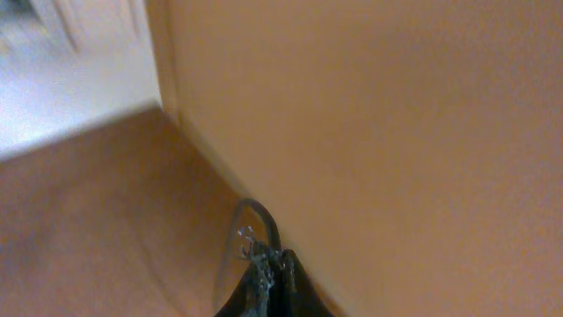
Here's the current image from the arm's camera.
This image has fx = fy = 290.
the spot at pixel 170,192 depth value: 45 cm
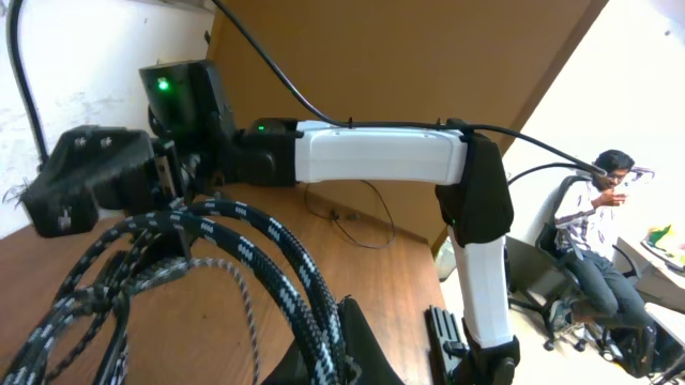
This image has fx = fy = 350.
the spot at pixel 74,262 depth value: 53 cm
